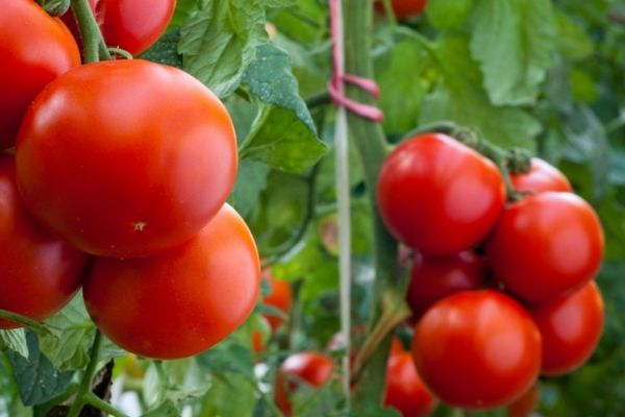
Planning a pinch grasp on the tomato at (x=126, y=157): how wide is it? A rough figure will do.
7 cm.
The cluster of tomatoes at (x=491, y=271) or the green leaf at (x=279, y=116), farther from camera?
The cluster of tomatoes.
Give your best guess for how wide the cluster of tomatoes at (x=491, y=271) is. A rough figure will do.
12 cm.
Could you tell me whether the red fruit at (x=477, y=349) would fit into a gap 3 cm wide? Yes or no?
No.
Estimate the camera's range to the tomato at (x=126, y=157). A rough figure will do.
55 cm.
